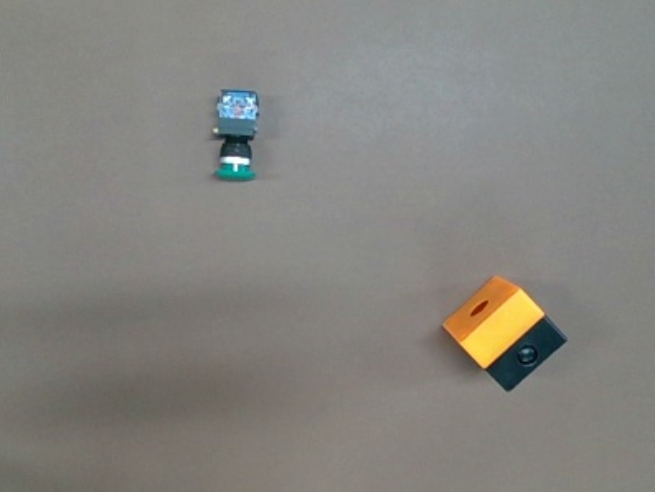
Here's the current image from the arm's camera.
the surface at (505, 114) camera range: 61.4 cm
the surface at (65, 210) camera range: 60.7 cm
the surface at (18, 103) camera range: 59.4 cm
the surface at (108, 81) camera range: 59.5 cm
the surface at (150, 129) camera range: 60.2 cm
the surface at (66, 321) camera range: 62.0 cm
